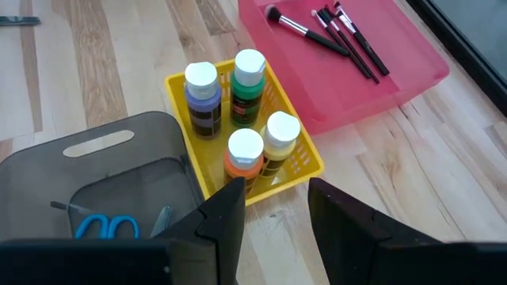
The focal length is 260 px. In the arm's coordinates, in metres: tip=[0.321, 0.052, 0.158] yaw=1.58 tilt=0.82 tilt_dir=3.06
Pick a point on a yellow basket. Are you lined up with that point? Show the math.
Yellow basket: pixel (303, 165)
Where the gripper would land, going straight down: (248, 236)
Error right in the image: about 0.055 m
Error up in the image: about 0.066 m
Image right, in the arm's axes = (cos(yaw), sin(yaw)) = (cos(1.58), sin(1.58)) = (-0.009, 1.000)
Image up, in the arm's axes = (-sin(yaw), cos(yaw)) = (-1.000, -0.009)
Move = error right * image right + error up * image up = 0.055 * (-0.009, 1.000) + 0.066 * (-1.000, -0.009) = (-0.066, 0.054) m
New position = tip + move = (0.321, 0.052) + (-0.066, 0.054) = (0.255, 0.106) m
Distance to move = sqrt((-0.066)^2 + 0.054^2) = 0.085 m
Lined up (within 0.02 m)? 0.085 >= 0.02, so no
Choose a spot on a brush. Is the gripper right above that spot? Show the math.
Brush: pixel (272, 12)
Where the gripper would land, going straight down: (248, 236)
Error right in the image: about 0.030 m
Error up in the image: about 0.312 m
Image right, in the arm's axes = (cos(yaw), sin(yaw)) = (cos(1.58), sin(1.58)) = (-0.009, 1.000)
Image up, in the arm's axes = (-sin(yaw), cos(yaw)) = (-1.000, -0.009)
Move = error right * image right + error up * image up = 0.030 * (-0.009, 1.000) + 0.312 * (-1.000, -0.009) = (-0.312, 0.027) m
New position = tip + move = (0.321, 0.052) + (-0.312, 0.027) = (0.009, 0.079) m
Distance to move = sqrt((-0.312)^2 + 0.027^2) = 0.313 m
Lined up (within 0.02 m)? 0.313 >= 0.02, so no
